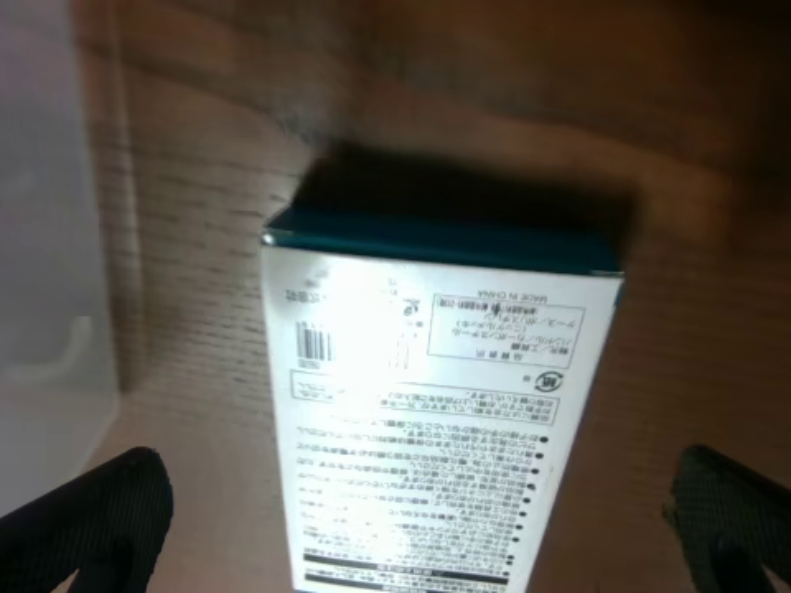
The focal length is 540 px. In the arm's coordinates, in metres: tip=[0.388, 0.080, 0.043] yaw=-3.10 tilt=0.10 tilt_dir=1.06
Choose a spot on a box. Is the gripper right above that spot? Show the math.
Box: pixel (439, 318)
Going straight down, the gripper lands at: (418, 373)
Gap right in the image ≈ 0.005 m
Gap up in the image ≈ 0.016 m
Image right, in the arm's axes = (cos(yaw), sin(yaw)) = (cos(-3.10), sin(-3.10)) = (-0.999, -0.042)
Image up, in the arm's axes = (-sin(yaw), cos(yaw)) = (0.042, -0.999)
Move = gap right × image right + gap up × image up = 0.005 × (-0.999, -0.042) + 0.016 × (0.042, -0.999) = (-0.004, -0.016) m
New position = tip + move = (0.388, 0.080) + (-0.004, -0.016) = (0.384, 0.064) m
Distance to move = √((-0.004)² + (-0.016)²) = 0.016 m
Lined up (within 0.02 m)? 0.016 < 0.02, so yes
